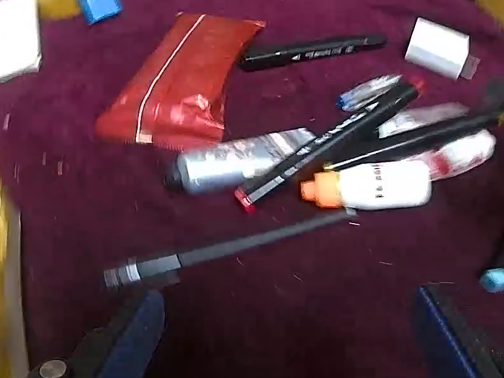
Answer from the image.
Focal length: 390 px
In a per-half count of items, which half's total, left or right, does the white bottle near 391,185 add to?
right
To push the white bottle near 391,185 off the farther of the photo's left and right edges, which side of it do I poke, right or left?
right
